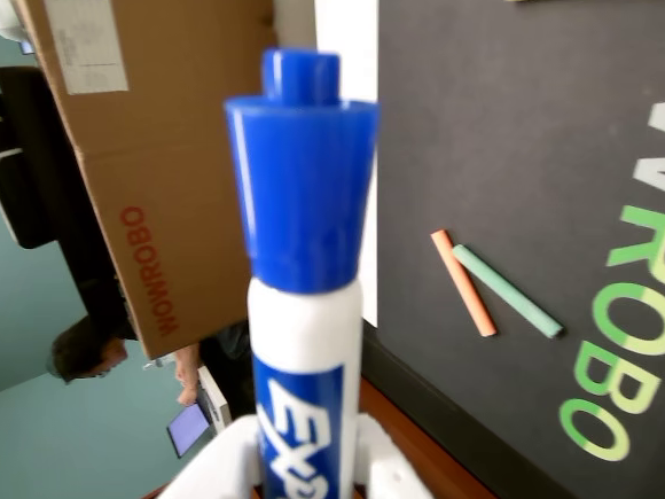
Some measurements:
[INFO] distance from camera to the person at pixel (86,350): 61.8 inches
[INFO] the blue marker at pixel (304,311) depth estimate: 2.7 inches
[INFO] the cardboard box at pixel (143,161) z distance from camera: 15.1 inches
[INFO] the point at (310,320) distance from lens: 2.8 inches
